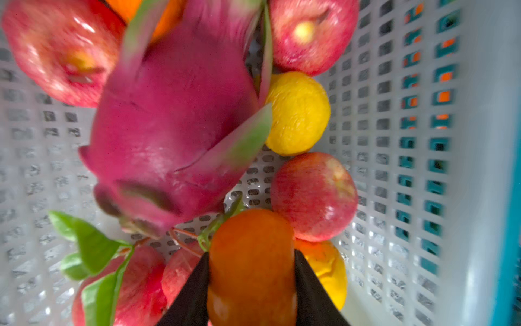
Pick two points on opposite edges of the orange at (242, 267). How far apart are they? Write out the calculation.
True size: about 3.7 cm
Opposite edges: (209, 267), (294, 267)
Size in pixels = 294 - 209 = 85 px
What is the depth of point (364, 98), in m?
0.126
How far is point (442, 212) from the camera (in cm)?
9.2
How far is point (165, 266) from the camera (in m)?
0.144
